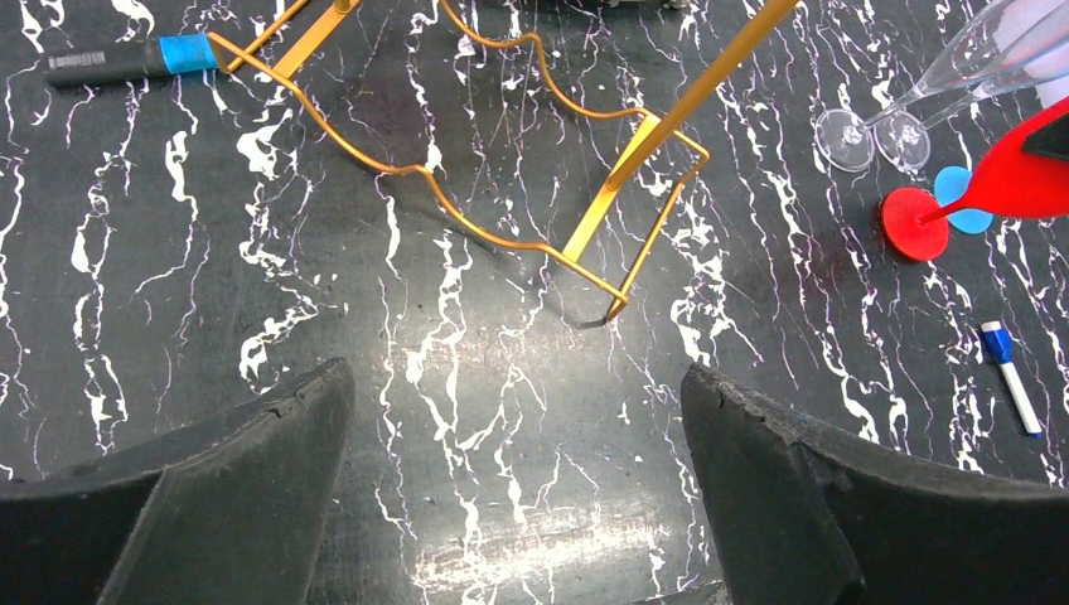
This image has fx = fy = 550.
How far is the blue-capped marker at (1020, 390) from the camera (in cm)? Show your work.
True span ~ 11.0 cm
Endpoints: (989, 322), (1040, 433)
Span in pixels = sqrt((1040 - 989)**2 + (433 - 322)**2) = 122 px
Depth = focal length * true span / span in pixels = 550 * 11.0 / 122 = 49.6 cm
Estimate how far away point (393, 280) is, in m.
0.394
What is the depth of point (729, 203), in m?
0.485
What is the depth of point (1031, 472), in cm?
49.9
